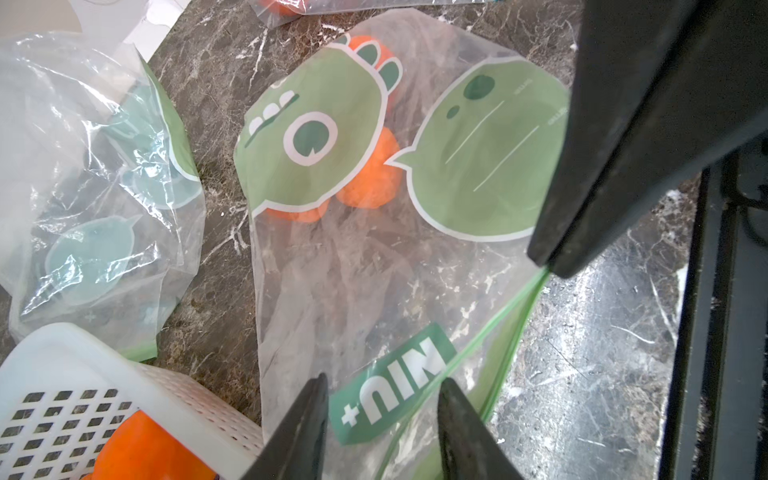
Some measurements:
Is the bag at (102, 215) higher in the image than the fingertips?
yes
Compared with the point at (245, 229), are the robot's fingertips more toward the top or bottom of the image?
bottom
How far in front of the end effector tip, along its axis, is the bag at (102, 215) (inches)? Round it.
7 in
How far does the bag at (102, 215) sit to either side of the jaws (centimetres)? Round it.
left: 26 cm
